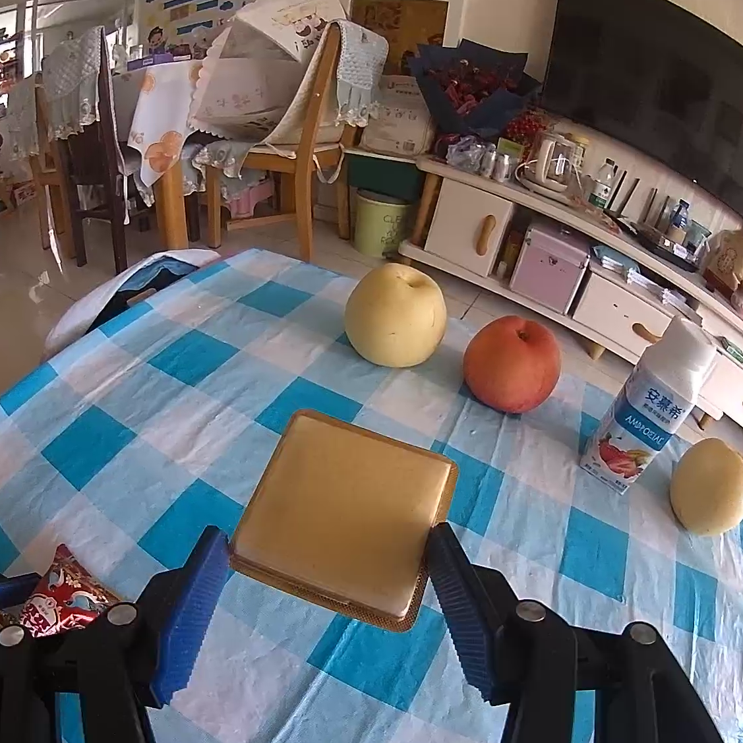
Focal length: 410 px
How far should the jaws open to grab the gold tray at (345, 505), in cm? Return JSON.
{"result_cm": 5.4}
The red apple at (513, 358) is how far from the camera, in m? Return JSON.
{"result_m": 0.262}
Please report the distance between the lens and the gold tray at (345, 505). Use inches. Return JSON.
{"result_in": 4.8}
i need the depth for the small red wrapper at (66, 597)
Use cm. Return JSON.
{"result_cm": 15.2}
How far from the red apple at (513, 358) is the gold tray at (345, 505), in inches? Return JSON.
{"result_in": 7.9}
